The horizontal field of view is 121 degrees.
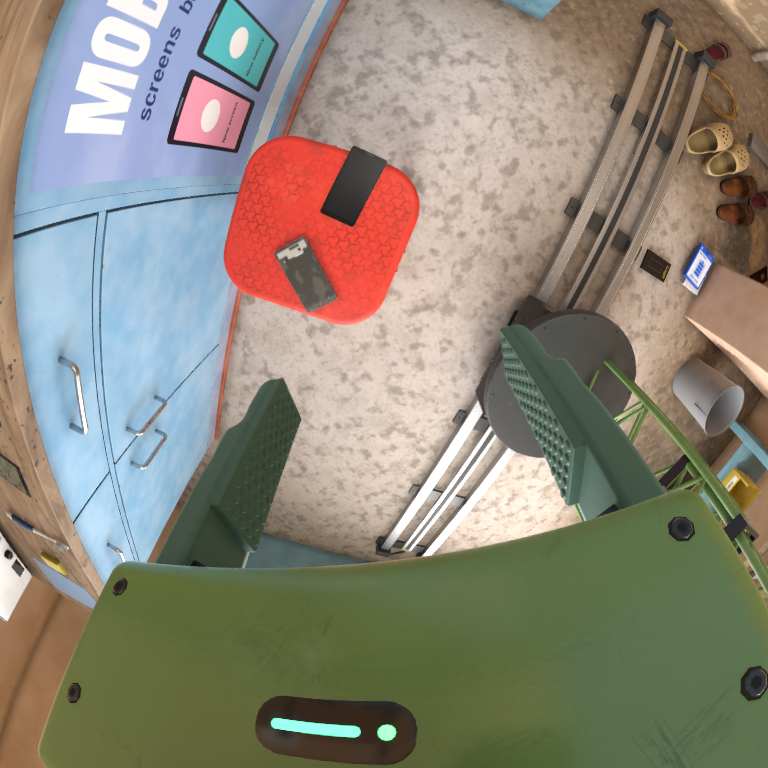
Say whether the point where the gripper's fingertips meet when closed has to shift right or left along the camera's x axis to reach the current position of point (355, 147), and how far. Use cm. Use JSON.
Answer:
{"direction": "left", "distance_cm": 5.0}

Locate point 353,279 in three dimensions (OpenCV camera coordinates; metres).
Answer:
(-0.054, -0.184, 0.618)

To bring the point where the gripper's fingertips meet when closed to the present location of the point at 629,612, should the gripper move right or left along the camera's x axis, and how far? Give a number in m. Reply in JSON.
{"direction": "right", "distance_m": 0.024}

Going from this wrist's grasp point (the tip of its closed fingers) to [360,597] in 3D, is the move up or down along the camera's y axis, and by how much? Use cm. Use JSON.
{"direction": "down", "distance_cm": 3.3}

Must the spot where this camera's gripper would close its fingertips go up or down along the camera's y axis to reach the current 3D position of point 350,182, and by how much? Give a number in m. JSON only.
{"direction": "up", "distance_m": 0.326}

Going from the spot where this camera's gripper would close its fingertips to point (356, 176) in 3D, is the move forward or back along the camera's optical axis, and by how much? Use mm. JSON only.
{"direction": "forward", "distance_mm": 378}

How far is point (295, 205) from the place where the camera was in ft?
1.809

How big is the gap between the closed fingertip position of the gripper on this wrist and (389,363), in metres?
1.067

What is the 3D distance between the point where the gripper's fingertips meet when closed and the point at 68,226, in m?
0.434

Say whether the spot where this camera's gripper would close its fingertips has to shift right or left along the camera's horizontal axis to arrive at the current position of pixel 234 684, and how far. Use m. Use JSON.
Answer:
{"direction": "left", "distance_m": 0.023}

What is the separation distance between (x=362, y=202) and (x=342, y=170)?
65mm

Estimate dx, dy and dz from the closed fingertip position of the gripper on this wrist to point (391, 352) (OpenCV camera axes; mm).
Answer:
(21, -99, 1044)

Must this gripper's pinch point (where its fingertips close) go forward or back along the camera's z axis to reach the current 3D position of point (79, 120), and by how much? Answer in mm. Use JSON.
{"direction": "forward", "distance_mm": 66}

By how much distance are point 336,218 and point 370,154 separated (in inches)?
4.86

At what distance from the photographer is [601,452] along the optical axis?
0.066 metres

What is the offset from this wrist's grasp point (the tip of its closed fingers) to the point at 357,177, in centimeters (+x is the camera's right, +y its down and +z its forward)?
(-4.7, -33.3, 37.9)

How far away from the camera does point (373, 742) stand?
24mm

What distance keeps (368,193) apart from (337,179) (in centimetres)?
5.7

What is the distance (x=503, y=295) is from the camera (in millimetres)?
1078

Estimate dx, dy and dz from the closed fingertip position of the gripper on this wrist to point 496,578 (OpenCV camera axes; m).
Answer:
(0.010, 0.029, -0.106)
